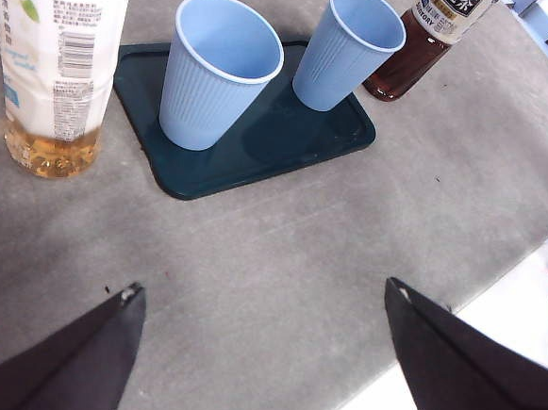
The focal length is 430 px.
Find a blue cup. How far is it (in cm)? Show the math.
Location: (346, 41)
Edge pixels: (312, 37), (378, 66)
Size in pixels = sqrt((378 - 312)^2 + (66 - 37)^2) = 72 px
Physical size ≈ 7.0 cm
Depth = focal length * physical size / size in pixels = 430 * 7.0 / 72 = 41.8 cm
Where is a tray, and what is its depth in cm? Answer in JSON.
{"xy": [279, 137], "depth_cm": 43.6}
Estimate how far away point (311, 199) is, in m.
0.419
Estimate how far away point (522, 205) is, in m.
0.564
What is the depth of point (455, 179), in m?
0.530
